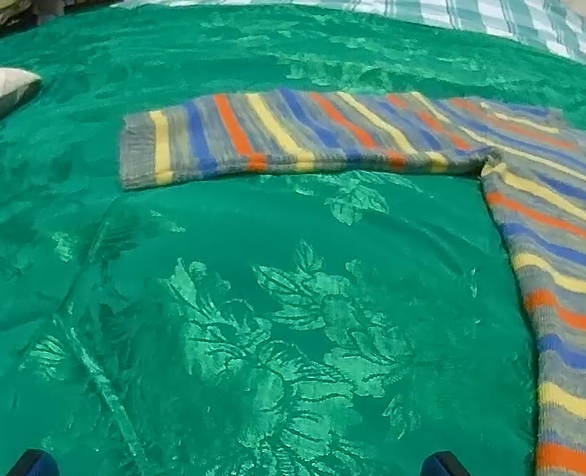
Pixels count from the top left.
[request] Need the camera-distance difference: point (179, 177) minus point (394, 316).
[reply] Roughly 7cm
[request] For this image, determine the depth of point (335, 332).
[reply] Roughly 16cm
[request] Along the viewing direction, how far away is point (96, 410)?
[reply] Roughly 12cm
[request] is point (58, 101) closer than 62cm to the camera
Reply YES or NO.
[reply] YES
